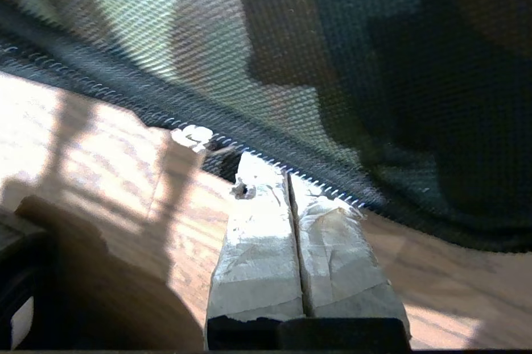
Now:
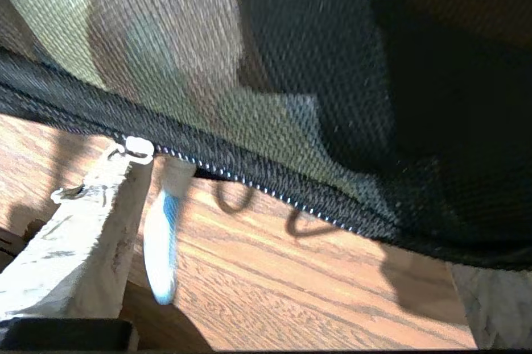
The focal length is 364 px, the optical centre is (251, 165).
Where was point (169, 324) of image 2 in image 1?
[161, 304]
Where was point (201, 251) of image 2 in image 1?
[199, 232]
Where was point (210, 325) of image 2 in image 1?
[201, 304]
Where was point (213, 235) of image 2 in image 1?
[212, 217]
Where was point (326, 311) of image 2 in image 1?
hidden
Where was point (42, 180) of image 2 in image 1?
[41, 155]
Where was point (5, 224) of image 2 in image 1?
out of view
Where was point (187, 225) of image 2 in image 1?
[188, 206]
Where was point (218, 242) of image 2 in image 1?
[217, 224]
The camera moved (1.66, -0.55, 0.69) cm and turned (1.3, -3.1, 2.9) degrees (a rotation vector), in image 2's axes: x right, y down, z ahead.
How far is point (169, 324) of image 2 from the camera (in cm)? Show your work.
In image 1: (161, 304)
Lens distortion: small
Corrected for the turn = (161, 304) rotated by (-1.3, 3.1, -2.9) degrees = (188, 316)
Shift in x = 188 - 169 = 19 px
Pixels from centre = 188 - 251 = -63 px
Depth = (focal length · move right - pixels from centre · move ahead) / shift = (364 · 1.66 - (-63) · 0.69) / 19 = (604.24 - (-43.47)) / 19 = 647.71 / 19 = 34.1 cm
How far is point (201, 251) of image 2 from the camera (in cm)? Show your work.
In image 1: (199, 232)
Lens distortion: small
Corrected for the turn = (199, 232) rotated by (-1.3, 3.1, -2.9) degrees = (222, 242)
Shift in x = 222 - 201 = 21 px
Pixels from centre = 222 - 251 = -29 px
Depth = (focal length · move right - pixels from centre · move ahead) / shift = (364 · 1.66 - (-29) · 0.69) / 21 = (604.24 - (-20.01)) / 21 = 624.25 / 21 = 29.7 cm
